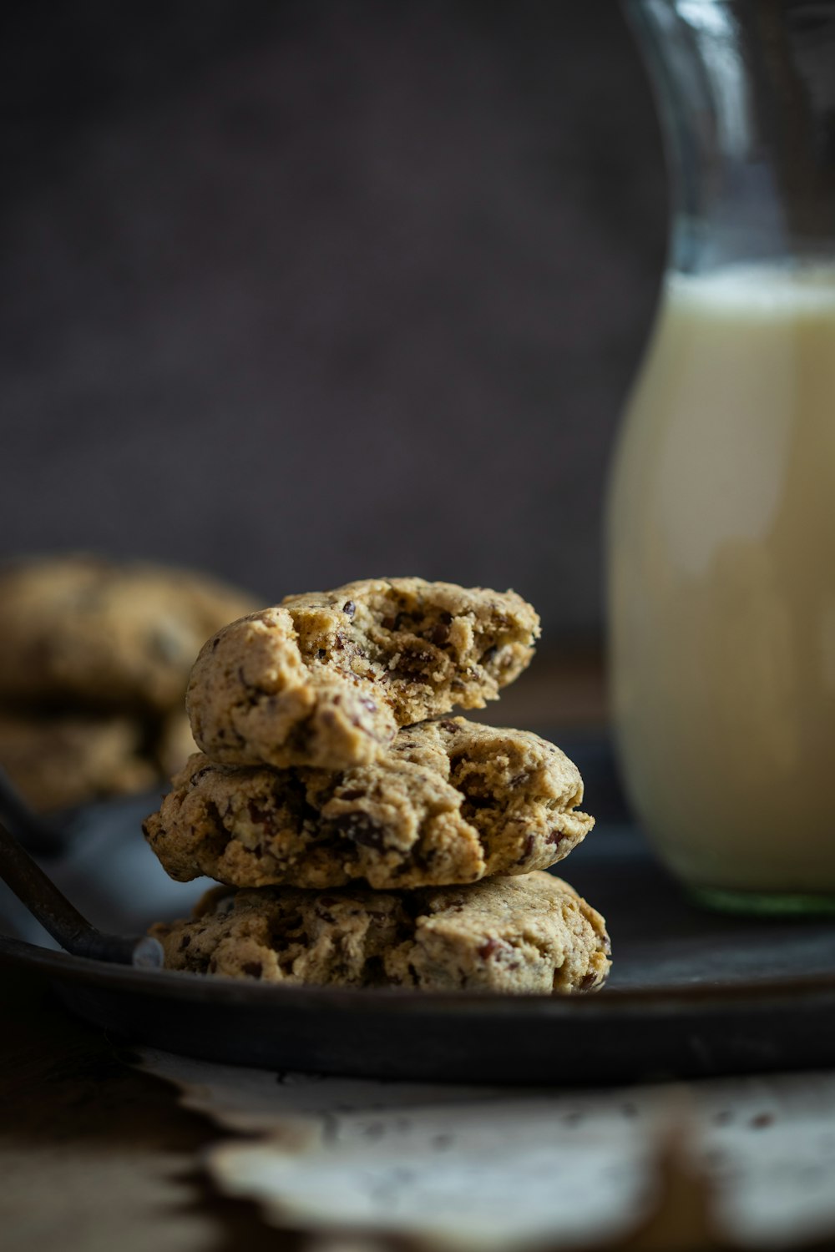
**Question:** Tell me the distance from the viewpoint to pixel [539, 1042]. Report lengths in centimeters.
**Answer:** approx. 33 cm

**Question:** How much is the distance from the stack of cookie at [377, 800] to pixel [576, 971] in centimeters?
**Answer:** approx. 4 cm

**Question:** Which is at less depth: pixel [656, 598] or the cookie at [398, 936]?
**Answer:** the cookie at [398, 936]

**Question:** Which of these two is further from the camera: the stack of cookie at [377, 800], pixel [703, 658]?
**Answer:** pixel [703, 658]

